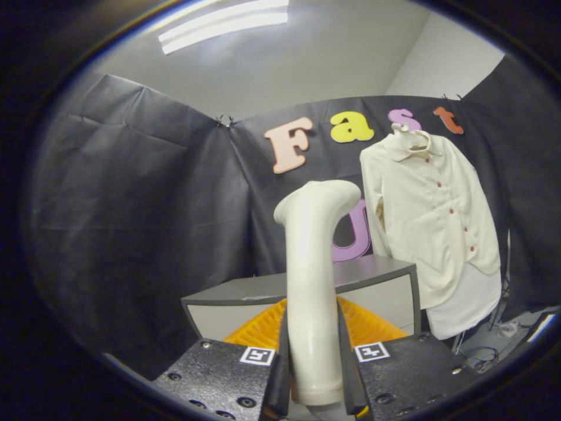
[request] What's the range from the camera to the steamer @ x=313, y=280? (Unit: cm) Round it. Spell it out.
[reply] Eleven centimetres.
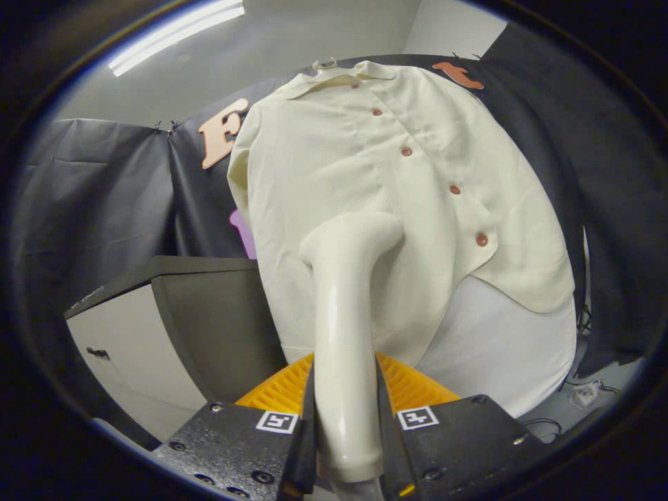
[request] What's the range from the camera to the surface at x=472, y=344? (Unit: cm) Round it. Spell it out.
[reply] Twenty centimetres.
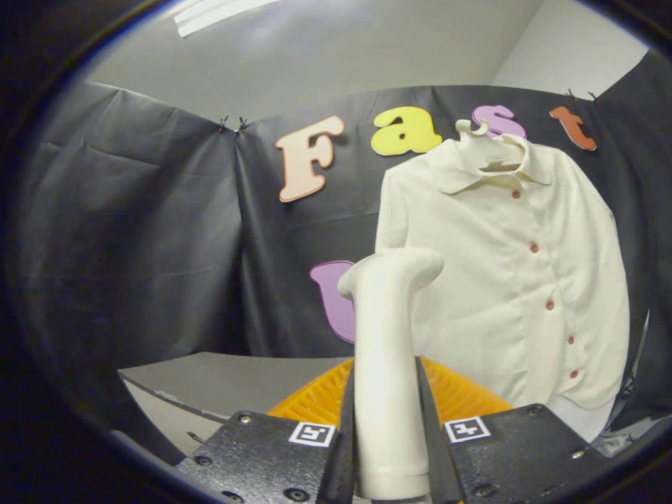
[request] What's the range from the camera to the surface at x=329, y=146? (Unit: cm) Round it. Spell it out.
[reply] Seventy-six centimetres.
